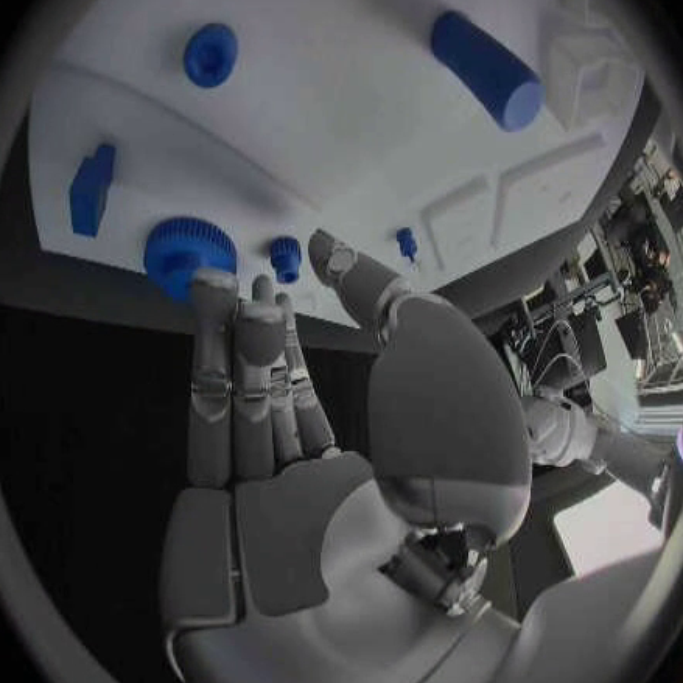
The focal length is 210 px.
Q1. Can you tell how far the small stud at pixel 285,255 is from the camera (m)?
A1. It's roughly 0.125 m from the lens.

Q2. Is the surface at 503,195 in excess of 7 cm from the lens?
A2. yes

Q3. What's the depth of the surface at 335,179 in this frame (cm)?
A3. 9.2 cm.

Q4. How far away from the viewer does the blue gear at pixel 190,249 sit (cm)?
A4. I'd estimate 9.7 cm.

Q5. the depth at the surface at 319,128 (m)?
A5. 0.066 m from the camera.

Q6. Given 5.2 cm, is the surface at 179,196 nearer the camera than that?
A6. no

